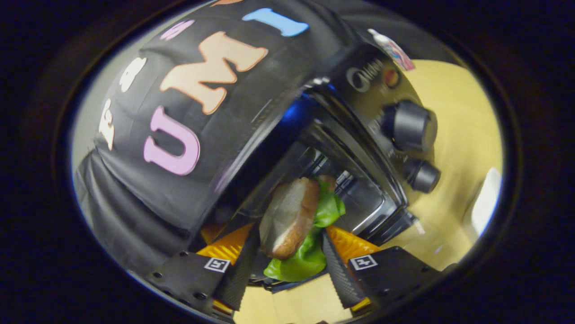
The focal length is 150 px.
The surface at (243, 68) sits 37.6 cm from the camera.
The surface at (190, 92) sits 35.5 cm from the camera.
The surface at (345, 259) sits 7.8 cm from the camera.
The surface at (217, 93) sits 38.5 cm from the camera.
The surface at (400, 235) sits 13.1 cm from the camera.
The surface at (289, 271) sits 9.7 cm from the camera.
